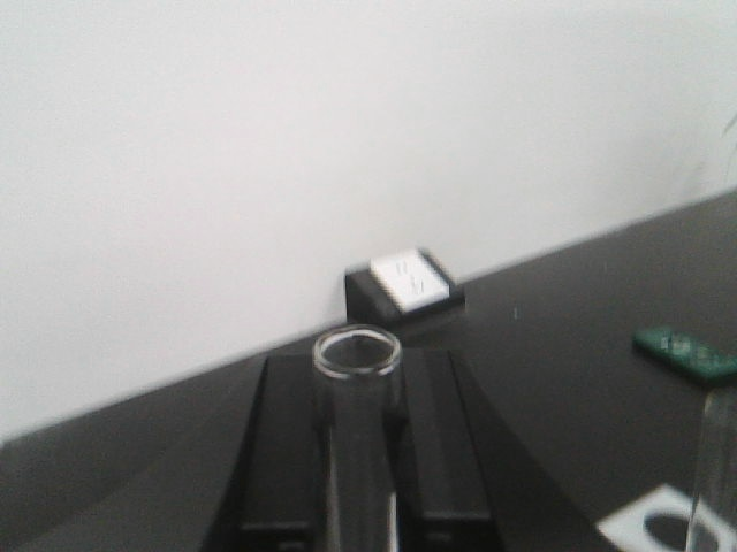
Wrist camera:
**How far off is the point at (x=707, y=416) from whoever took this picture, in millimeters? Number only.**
232

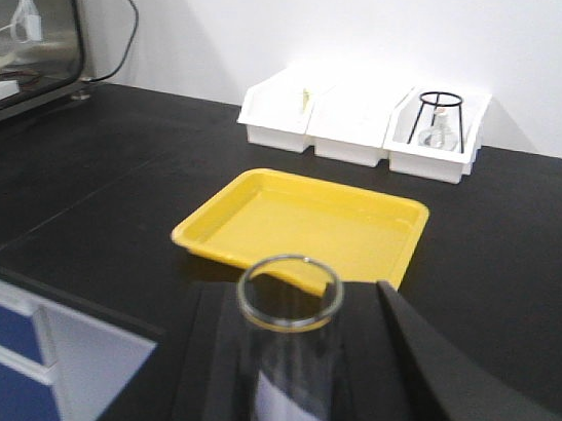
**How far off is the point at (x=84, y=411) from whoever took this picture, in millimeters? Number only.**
962

